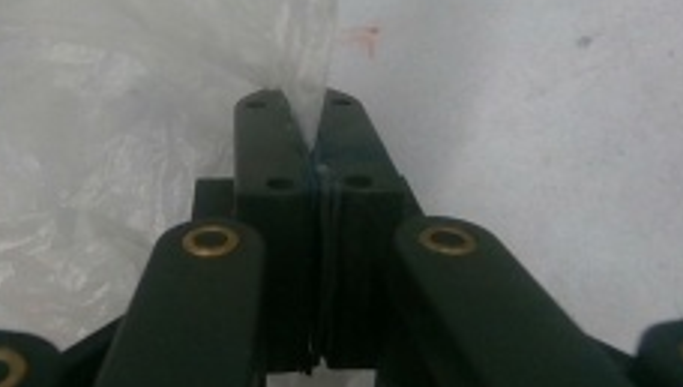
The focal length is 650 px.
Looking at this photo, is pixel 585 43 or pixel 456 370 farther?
pixel 585 43

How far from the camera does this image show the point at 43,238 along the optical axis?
0.329 feet

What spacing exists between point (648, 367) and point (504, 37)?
0.220ft

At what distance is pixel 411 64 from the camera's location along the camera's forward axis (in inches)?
4.53

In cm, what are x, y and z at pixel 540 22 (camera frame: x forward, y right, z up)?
(11.7, 3.4, 3.0)

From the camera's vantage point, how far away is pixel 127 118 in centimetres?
10.7

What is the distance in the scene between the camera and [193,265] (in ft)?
0.227

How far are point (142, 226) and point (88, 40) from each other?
0.123ft

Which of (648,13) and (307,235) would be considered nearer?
(307,235)

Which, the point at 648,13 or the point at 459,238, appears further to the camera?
the point at 648,13

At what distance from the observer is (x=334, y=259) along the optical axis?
83 millimetres

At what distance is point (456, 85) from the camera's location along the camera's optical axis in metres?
0.114

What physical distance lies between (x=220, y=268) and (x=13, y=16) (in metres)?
0.079

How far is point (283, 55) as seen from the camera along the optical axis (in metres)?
0.109

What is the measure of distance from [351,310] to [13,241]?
0.187 feet

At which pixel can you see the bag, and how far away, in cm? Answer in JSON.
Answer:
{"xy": [73, 52], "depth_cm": 11.2}

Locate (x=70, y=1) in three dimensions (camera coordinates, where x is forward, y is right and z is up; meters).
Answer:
(0.115, -0.051, 0.036)

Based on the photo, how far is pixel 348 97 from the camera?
11.0 centimetres
